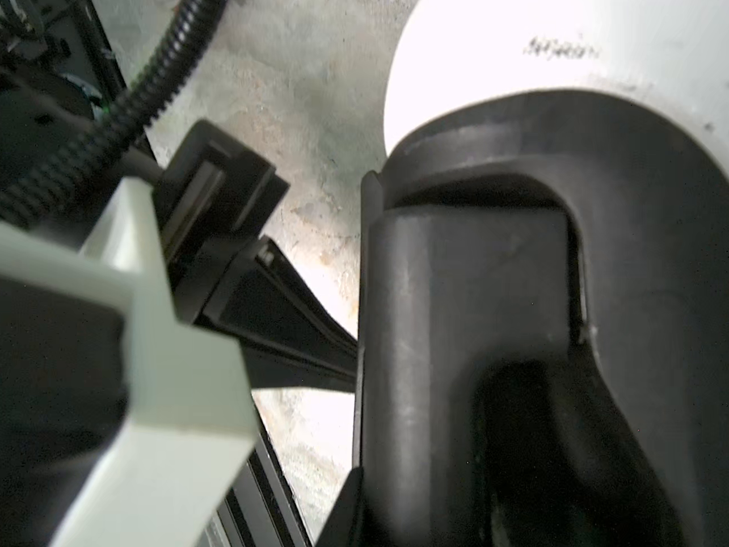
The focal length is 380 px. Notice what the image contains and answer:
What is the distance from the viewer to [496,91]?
0.068 metres

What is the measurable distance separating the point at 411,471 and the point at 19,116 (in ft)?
0.440

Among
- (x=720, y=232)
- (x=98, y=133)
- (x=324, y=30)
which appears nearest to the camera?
(x=720, y=232)

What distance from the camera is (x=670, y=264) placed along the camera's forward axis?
5.4 centimetres

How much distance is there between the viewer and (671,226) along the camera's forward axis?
5.5cm

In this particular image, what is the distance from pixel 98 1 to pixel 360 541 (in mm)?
426

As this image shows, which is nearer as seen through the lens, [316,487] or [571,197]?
[571,197]

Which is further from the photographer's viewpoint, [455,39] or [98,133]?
[98,133]

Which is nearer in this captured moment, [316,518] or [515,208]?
[515,208]

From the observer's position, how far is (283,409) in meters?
0.302

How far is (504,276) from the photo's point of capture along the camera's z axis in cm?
6.3

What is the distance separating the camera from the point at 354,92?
287mm

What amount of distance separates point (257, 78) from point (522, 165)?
0.292 meters

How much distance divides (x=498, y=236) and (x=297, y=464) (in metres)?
0.282

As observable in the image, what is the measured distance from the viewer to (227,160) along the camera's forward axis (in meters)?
0.125

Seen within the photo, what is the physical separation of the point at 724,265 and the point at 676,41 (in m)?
0.036

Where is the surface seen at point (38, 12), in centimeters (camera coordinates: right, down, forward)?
(-25.3, -19.2, 34.1)

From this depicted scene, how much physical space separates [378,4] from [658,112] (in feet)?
0.914

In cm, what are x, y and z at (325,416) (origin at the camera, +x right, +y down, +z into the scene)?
(-2.6, 10.0, 29.3)

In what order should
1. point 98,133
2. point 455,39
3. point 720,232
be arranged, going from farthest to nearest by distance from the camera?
point 98,133
point 455,39
point 720,232

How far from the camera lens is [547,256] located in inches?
2.43

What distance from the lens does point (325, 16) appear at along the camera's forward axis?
29.3 cm

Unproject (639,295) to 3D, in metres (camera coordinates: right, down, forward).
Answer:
(0.043, 0.003, 0.055)
